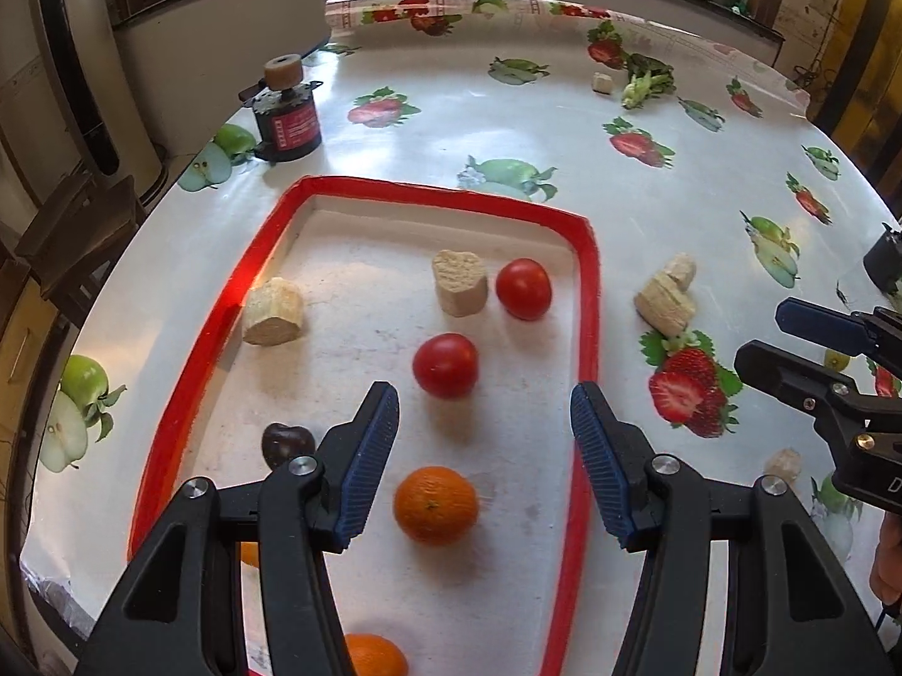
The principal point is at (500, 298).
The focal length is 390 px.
[request] Taking the camera as the origin, where is the red label? Express it as x, y, z in inches along x right, y down, z forward.
[reply] (-6.4, -5.5, 11.2)
[request] Determine the vector, in inches, from the camera's origin to the beige chunk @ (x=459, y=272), with components along x right, y down, z forward.
[reply] (-0.5, -0.3, 8.0)
